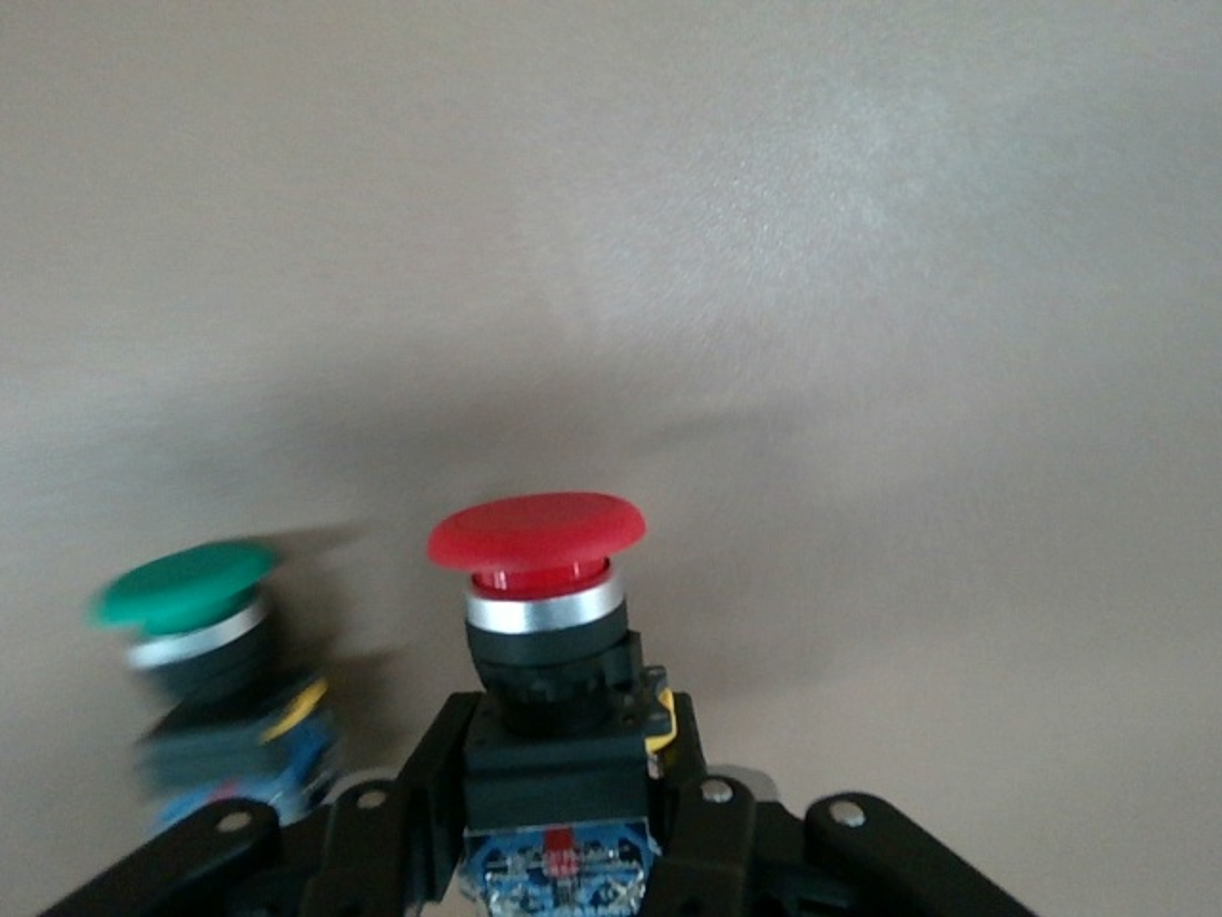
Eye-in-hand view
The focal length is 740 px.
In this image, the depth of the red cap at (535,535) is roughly 13.1 centimetres.
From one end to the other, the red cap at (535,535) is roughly 3.9 centimetres.
